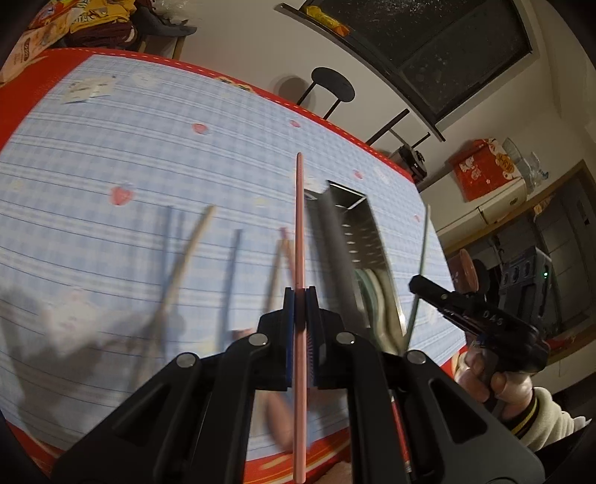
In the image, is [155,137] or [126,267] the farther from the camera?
[155,137]

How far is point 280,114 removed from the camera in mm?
436

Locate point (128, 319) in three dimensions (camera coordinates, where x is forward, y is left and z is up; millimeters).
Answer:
(148, 146, -69)

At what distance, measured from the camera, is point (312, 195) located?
14.47 inches

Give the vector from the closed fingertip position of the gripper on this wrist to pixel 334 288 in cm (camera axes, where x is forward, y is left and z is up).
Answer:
(17.6, -5.0, -3.3)

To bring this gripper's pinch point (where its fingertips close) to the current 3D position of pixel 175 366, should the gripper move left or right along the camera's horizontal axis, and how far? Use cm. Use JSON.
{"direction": "left", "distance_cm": 4.1}

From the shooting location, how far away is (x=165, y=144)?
0.243 m

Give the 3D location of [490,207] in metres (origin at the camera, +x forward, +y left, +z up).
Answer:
(1.367, -1.566, 0.253)

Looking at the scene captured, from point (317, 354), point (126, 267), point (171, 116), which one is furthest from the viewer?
point (171, 116)

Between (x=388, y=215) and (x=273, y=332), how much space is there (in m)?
0.488

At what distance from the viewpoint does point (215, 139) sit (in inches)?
11.73

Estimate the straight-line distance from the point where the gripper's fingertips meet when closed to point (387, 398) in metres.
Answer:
0.085

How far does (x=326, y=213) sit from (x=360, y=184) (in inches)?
7.74

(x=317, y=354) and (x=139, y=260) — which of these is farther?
(x=139, y=260)

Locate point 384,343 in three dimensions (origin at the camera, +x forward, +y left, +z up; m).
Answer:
(0.281, -0.120, -0.147)

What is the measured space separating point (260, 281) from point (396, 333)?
8.46 inches

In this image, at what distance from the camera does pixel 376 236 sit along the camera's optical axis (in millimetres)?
359

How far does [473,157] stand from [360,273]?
6.475ft

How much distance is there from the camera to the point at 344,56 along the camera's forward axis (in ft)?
3.050

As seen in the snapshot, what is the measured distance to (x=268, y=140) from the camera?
369 mm

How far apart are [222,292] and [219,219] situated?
8.5 cm

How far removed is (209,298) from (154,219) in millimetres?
99

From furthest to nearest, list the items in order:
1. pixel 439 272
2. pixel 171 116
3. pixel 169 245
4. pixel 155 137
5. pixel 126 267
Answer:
pixel 439 272
pixel 171 116
pixel 155 137
pixel 169 245
pixel 126 267

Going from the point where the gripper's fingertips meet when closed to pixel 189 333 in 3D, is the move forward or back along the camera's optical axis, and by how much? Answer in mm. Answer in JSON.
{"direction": "forward", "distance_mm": 47}

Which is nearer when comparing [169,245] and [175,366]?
[175,366]

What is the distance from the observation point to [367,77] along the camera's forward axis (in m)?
1.059

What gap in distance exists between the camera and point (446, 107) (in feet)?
4.470
